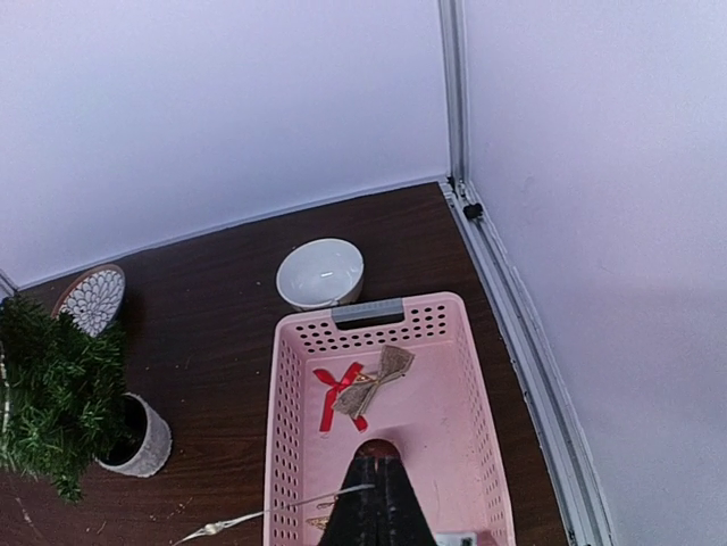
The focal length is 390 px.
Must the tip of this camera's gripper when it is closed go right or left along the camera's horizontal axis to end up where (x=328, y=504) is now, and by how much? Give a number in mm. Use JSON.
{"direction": "left", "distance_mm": 44}

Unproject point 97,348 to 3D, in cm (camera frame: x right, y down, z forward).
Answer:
(-25.7, 7.4, 29.7)

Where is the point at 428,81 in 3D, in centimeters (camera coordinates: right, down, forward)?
(9.9, -31.3, 58.4)

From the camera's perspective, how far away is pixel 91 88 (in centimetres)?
48.6

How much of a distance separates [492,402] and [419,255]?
0.249m

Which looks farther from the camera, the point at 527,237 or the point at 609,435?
the point at 527,237

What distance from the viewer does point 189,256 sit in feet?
2.196

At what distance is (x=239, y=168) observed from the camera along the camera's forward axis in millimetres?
659

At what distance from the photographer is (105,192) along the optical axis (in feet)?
2.093

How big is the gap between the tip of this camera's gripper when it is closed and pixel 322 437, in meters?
0.349

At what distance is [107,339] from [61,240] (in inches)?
23.75

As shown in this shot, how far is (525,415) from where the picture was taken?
1.276 feet

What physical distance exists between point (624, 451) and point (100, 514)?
0.634m

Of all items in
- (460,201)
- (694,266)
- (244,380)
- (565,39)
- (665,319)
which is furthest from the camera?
(460,201)

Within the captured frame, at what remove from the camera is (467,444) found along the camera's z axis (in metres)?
0.377

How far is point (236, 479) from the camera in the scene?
38.7 cm

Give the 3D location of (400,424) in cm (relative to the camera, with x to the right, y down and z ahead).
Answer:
(3.5, 17.2, 40.6)

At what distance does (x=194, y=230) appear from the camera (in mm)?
742

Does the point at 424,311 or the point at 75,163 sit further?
the point at 75,163

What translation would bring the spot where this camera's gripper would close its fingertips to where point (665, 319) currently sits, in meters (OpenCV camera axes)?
(0.219, -0.018, 0.136)

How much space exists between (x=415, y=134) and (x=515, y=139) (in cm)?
24.5

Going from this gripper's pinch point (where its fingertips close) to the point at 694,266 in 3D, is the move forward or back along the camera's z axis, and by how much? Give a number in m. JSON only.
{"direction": "forward", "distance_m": 0.097}

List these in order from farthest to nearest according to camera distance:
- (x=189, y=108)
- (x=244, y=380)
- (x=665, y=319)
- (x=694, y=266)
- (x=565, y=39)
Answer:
(x=189, y=108), (x=244, y=380), (x=565, y=39), (x=665, y=319), (x=694, y=266)

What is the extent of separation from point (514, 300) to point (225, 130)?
21.26 inches

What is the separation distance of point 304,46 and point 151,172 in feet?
1.199

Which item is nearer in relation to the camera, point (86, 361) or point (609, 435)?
point (86, 361)

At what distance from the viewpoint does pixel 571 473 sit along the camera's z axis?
1.185 ft
